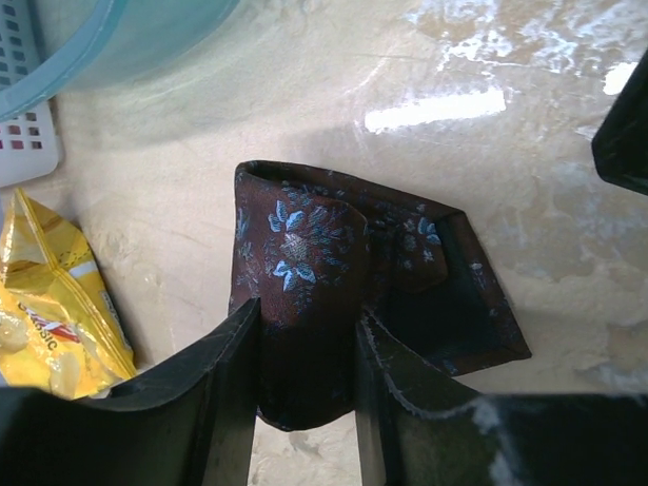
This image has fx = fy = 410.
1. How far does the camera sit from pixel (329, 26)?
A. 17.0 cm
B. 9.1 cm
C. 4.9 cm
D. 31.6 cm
A
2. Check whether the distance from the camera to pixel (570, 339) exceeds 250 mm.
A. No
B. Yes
A
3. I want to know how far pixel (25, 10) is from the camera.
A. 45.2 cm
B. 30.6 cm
B
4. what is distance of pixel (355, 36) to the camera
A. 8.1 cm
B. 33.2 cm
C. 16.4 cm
C
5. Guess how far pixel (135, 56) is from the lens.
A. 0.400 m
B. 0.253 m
B
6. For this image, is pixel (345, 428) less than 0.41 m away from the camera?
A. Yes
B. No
A
